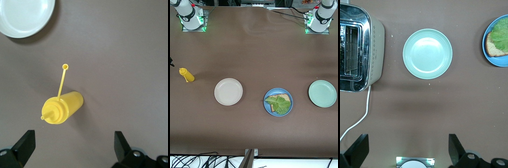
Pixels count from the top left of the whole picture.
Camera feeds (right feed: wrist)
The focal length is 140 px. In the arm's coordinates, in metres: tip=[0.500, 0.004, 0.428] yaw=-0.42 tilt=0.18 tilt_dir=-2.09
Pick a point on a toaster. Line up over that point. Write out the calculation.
Toaster: at (377, 52)
Going straight down, the gripper lands at: (417, 73)
Offset right in the picture ≈ -0.133 m
Offset up in the picture ≈ 0.091 m
Picture right, in the arm's axes = (cos(yaw), sin(yaw)) = (cos(-0.42), sin(-0.42)) = (0.913, -0.408)
Picture up, in the arm's axes = (-sin(yaw), cos(yaw)) = (0.408, 0.913)
Move = offset right × picture right + offset up × picture up = -0.133 × (0.913, -0.408) + 0.091 × (0.408, 0.913) = (-0.084, 0.137) m
Goal = tip + move = (0.500, 0.004) + (-0.084, 0.137) = (0.416, 0.141) m
Length of the move = √((-0.084)² + 0.137²) = 0.161 m
Lined up already (within 0.02 m)? 0.161 ≥ 0.02, so no
